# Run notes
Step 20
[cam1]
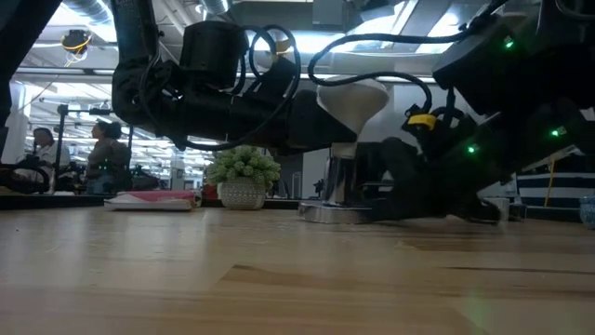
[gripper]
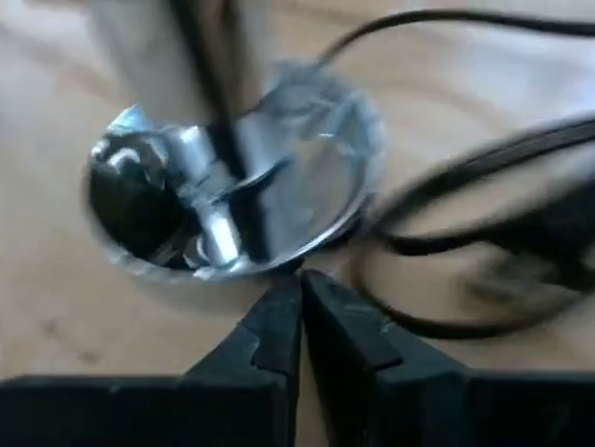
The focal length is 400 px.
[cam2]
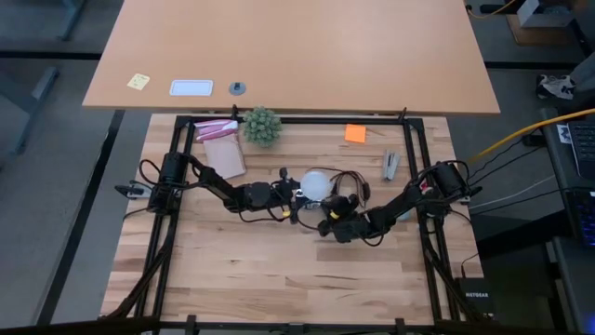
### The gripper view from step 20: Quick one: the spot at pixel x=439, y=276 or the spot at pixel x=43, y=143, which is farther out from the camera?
The spot at pixel x=43, y=143

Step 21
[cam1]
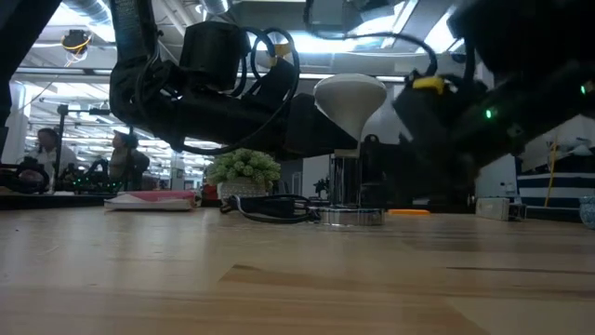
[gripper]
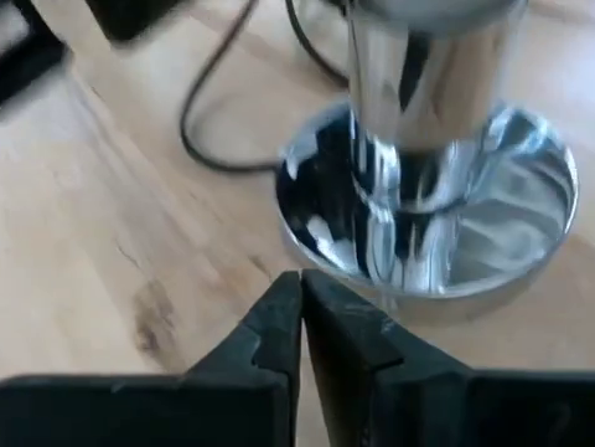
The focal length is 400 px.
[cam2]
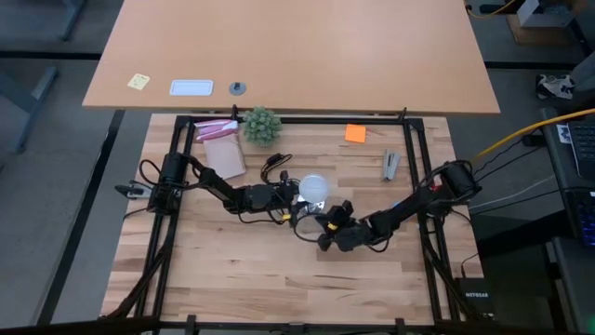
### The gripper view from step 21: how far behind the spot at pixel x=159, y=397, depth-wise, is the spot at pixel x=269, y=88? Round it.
18 cm

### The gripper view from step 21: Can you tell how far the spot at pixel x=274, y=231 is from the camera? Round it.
16 cm

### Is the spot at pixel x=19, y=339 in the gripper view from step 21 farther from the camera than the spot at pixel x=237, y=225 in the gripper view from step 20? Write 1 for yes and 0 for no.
1

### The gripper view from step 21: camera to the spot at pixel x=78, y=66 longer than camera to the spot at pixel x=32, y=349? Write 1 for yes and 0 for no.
1

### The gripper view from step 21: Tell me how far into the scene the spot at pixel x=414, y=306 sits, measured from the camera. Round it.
13 cm

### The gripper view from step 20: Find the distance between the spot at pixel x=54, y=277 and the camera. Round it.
13 cm

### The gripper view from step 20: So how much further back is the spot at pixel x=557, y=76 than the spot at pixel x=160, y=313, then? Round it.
5 cm

